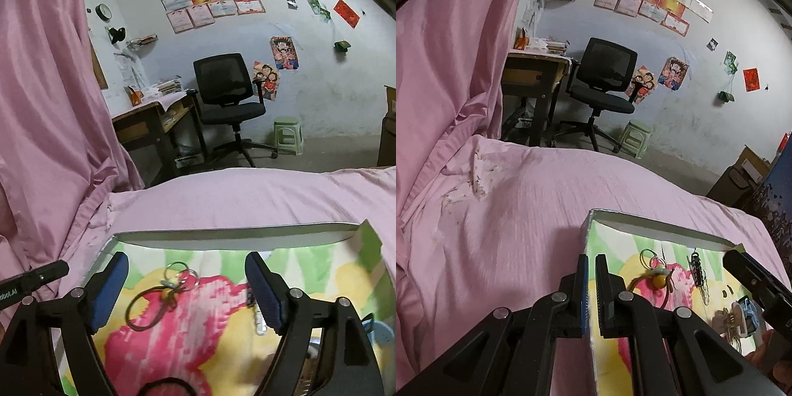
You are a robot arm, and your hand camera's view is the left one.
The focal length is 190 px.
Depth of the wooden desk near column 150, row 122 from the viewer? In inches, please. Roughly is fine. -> 29 in.
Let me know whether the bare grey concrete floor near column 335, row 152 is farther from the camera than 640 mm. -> Yes.
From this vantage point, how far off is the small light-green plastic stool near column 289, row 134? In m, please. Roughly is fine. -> 1.52 m.
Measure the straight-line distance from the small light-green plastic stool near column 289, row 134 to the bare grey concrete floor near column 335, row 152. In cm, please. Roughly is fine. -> 52 cm.
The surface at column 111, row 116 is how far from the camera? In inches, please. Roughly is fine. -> 28 in.
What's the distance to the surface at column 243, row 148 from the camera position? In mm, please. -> 1485 mm.
